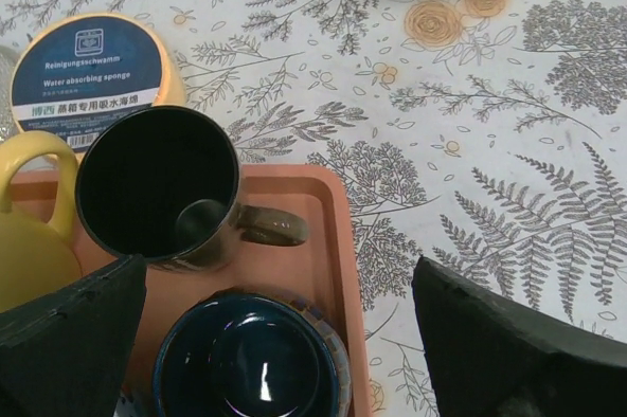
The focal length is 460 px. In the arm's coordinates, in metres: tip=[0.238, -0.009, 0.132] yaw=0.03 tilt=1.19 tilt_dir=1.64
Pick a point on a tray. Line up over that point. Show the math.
Tray: at (311, 269)
Where the gripper would land: (291, 301)
Offset right in the image ≈ 0.012 m
Offset up in the image ≈ 0.018 m
Image right, in the arm's axes = (cos(yaw), sin(yaw)) = (cos(0.03), sin(0.03)) = (1.000, 0.030)
Image up, in the arm's axes = (-sin(yaw), cos(yaw)) = (-0.030, 1.000)
Move = offset right · image right + offset up · image up = 0.012 · (1.000, 0.030) + 0.018 · (-0.030, 1.000) = (0.011, 0.018) m
Target = tip + move = (0.238, -0.009) + (0.011, 0.018) = (0.249, 0.009) m
Distance to move = √(0.011² + 0.018²) = 0.021 m
Lined up before moving (within 0.02 m)? 0.021 ≥ 0.02, so no
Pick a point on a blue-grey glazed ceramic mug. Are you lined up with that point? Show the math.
Blue-grey glazed ceramic mug: at (252, 367)
Where the gripper would land: (291, 301)
Offset right in the image ≈ -0.019 m
Offset up in the image ≈ -0.034 m
Image right, in the arm's axes = (cos(yaw), sin(yaw)) = (cos(0.03), sin(0.03)) = (1.000, 0.030)
Image up, in the arm's axes = (-sin(yaw), cos(yaw)) = (-0.030, 1.000)
Move = offset right · image right + offset up · image up = -0.019 · (1.000, 0.030) + (-0.034) · (-0.030, 1.000) = (-0.018, -0.035) m
Target = tip + move = (0.238, -0.009) + (-0.018, -0.035) = (0.220, -0.044) m
Distance to move = √((-0.018)² + (-0.035)²) = 0.039 m
Lined up (within 0.02 m)? 0.039 ≥ 0.02, so no
